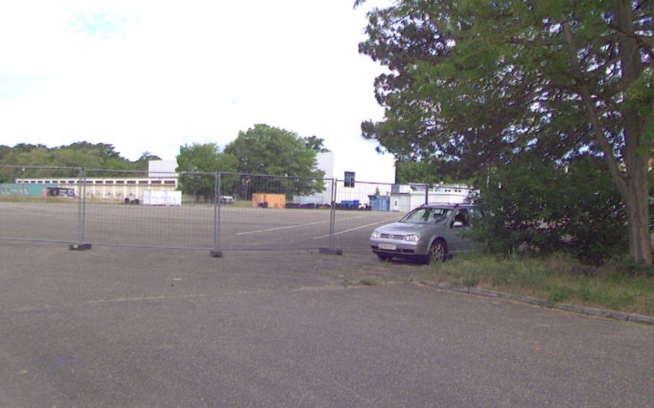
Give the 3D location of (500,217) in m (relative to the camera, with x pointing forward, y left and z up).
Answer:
(14.12, -3.54, -0.28)

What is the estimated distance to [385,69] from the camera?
21070 mm

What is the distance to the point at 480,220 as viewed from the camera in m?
15.3

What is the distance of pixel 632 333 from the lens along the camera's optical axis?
8.50 metres

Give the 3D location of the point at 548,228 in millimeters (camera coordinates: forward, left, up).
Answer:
(14181, -4525, -472)

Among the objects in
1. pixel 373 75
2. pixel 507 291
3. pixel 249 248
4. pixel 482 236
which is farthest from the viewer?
pixel 373 75

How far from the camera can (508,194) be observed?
1464 cm

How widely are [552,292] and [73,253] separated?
10220 mm

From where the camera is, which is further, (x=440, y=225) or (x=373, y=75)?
(x=373, y=75)

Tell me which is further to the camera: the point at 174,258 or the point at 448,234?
the point at 448,234

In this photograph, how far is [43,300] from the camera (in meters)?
8.64

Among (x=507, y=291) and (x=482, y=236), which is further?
(x=482, y=236)

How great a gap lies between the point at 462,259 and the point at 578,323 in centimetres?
479

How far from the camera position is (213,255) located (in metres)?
15.9

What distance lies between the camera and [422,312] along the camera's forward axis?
907 cm

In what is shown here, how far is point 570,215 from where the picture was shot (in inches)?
571

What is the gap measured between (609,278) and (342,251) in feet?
25.3

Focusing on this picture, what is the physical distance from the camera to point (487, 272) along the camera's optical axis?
12.3 metres

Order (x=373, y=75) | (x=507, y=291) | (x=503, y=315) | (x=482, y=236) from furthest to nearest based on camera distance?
(x=373, y=75) > (x=482, y=236) > (x=507, y=291) > (x=503, y=315)

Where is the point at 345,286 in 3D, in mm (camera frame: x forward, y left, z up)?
(11832, -313, -1389)

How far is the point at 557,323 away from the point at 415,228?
7.36 metres

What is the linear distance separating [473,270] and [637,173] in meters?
3.34

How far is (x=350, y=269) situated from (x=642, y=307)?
5854mm
